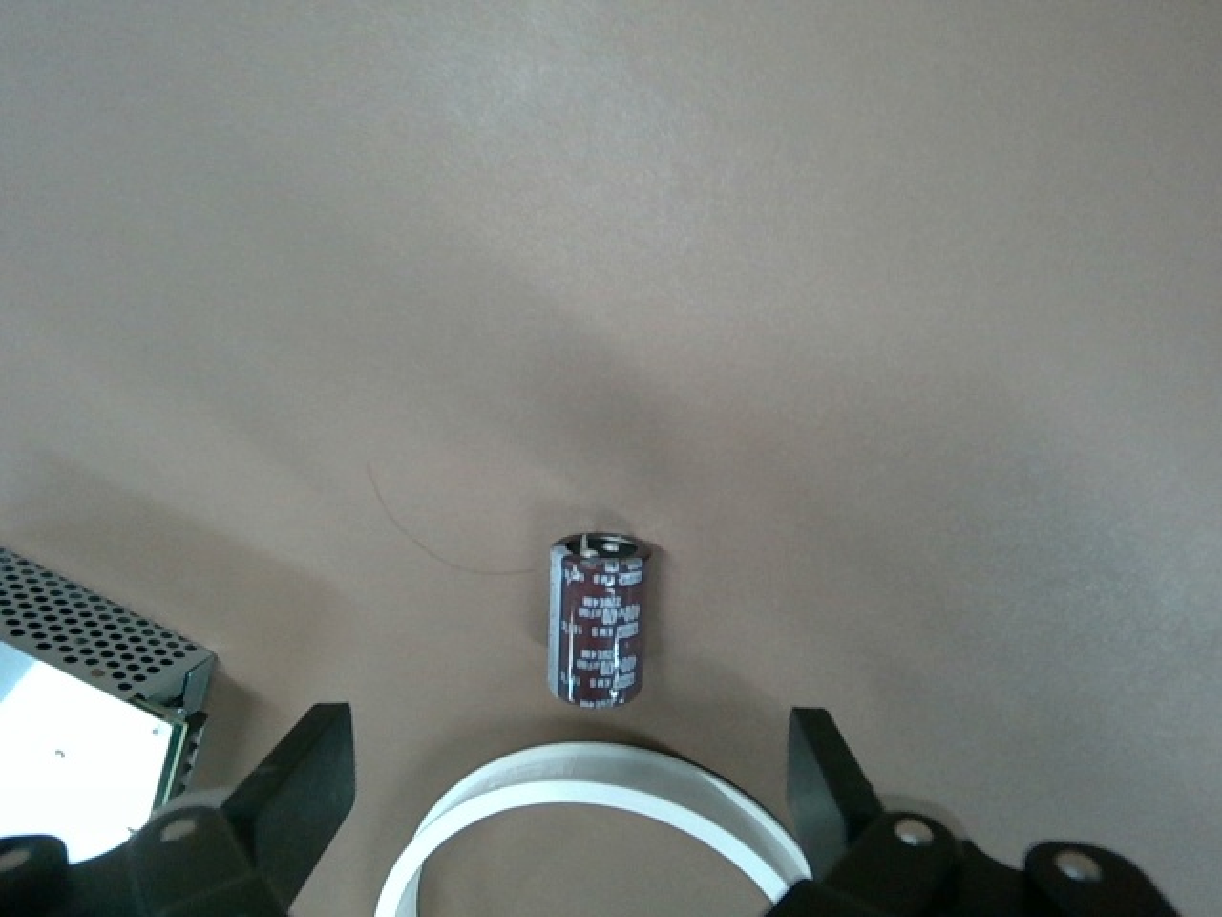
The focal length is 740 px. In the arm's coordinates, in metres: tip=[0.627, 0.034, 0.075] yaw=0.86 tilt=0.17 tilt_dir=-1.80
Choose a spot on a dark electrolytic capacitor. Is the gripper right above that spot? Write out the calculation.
Dark electrolytic capacitor: at (600, 568)
Where the gripper would land: (609, 650)
Offset right in the image ≈ -0.002 m
Offset up in the image ≈ 0.025 m
Image right, in the arm's axes = (cos(yaw), sin(yaw)) = (cos(0.86), sin(0.86)) = (0.652, 0.758)
Image up, in the arm's axes = (-sin(yaw), cos(yaw)) = (-0.758, 0.652)
Move = offset right · image right + offset up · image up = -0.002 · (0.652, 0.758) + 0.025 · (-0.758, 0.652) = (-0.020, 0.015) m
New position = tip + move = (0.627, 0.034) + (-0.020, 0.015) = (0.607, 0.049) m
Distance to move = √((-0.020)² + 0.015²) = 0.025 m
Lined up (within 0.02 m)? 0.025 ≥ 0.02, so no
